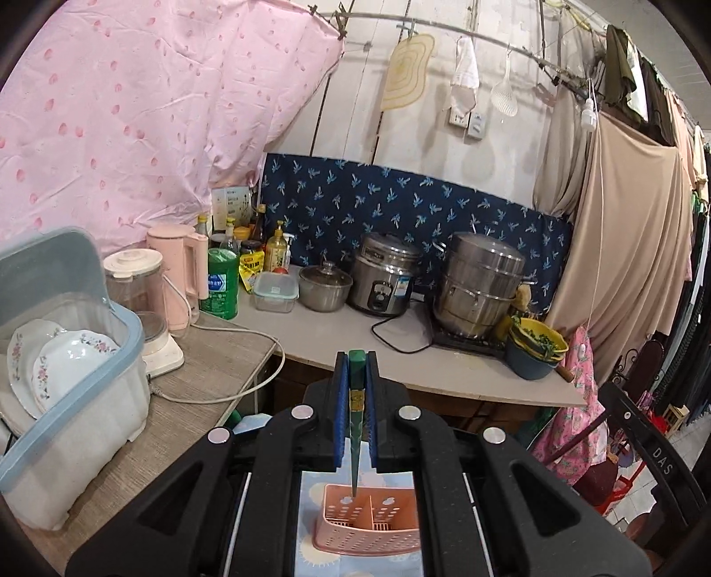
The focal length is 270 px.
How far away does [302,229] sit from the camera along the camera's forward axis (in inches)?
47.48

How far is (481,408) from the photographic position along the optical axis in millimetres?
829

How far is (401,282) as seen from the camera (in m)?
0.922

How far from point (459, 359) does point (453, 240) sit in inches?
15.41

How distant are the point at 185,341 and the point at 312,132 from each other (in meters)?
1.033

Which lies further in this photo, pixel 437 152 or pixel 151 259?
pixel 437 152

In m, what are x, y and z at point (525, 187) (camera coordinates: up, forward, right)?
(0.490, 1.082, 0.823)

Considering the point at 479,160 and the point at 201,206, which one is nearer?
the point at 201,206

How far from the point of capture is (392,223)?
1115 mm

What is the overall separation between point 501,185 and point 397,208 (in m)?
0.539

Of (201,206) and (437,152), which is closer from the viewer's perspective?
(201,206)

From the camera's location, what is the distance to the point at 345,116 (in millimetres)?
1071

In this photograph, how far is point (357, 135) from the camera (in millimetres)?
1098

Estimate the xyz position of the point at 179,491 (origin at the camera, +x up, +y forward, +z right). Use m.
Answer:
(-0.051, 0.043, -0.045)

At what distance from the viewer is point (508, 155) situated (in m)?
1.043

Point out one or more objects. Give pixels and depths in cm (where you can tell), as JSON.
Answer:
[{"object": "rice cooker", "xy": [385, 280], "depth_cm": 90.7}, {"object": "pink utensil holder", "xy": [369, 528]}, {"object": "green chopstick", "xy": [354, 426]}, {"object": "steamer pot", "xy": [480, 284], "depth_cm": 78.6}, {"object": "counter", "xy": [445, 369], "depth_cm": 75.2}]

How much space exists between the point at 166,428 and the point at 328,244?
1001mm

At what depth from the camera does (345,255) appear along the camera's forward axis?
1.214 m
